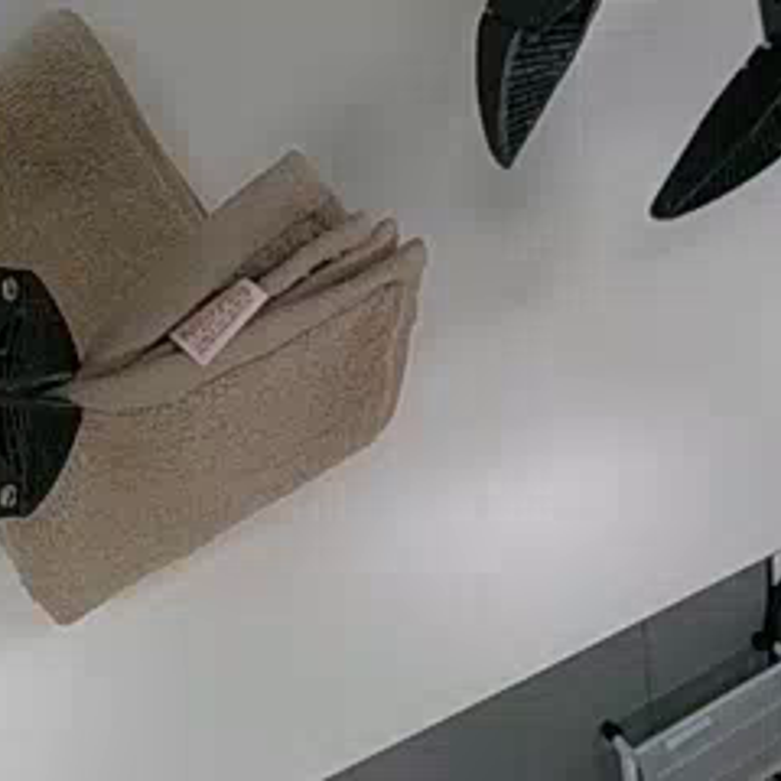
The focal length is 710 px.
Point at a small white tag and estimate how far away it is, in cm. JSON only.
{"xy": [203, 333], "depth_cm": 30.5}
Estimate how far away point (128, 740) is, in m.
0.394
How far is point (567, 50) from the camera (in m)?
0.254
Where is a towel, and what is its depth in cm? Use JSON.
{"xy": [21, 174], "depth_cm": 29.4}
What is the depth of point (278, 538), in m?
0.396
